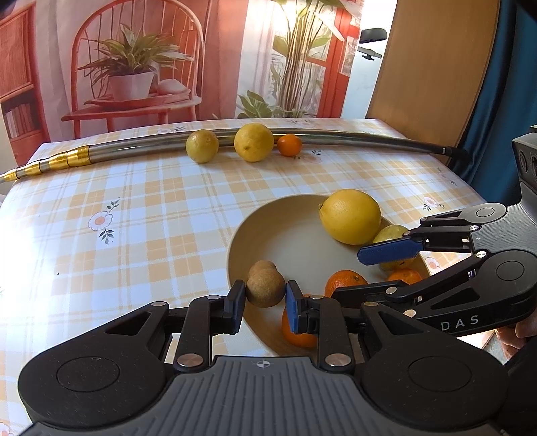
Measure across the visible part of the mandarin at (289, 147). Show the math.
Physical span ≈ 3.6 cm
Edge pixels: (289, 134), (289, 157)
Apparent span = 157 - 134 = 23 px
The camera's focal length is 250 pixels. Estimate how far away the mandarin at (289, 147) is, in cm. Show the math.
Depth = focal length * physical span / apparent span = 250 * 3.6 / 23 = 39.1 cm
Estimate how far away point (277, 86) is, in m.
0.715
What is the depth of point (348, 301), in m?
0.156
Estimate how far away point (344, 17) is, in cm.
56.4
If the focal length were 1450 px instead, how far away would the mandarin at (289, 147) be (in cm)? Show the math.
Depth = focal length * physical span / apparent span = 1450 * 3.6 / 23 = 227.0 cm
